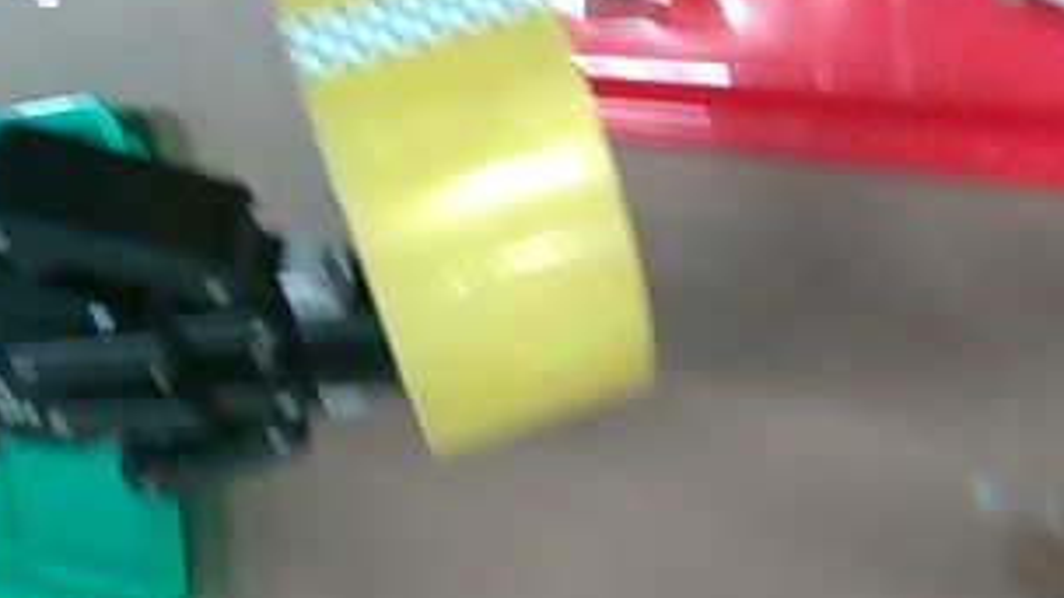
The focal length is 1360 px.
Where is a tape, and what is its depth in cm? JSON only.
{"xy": [449, 99], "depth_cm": 24.6}
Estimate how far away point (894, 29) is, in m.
0.47
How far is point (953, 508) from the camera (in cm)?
48.8
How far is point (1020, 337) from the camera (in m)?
0.46
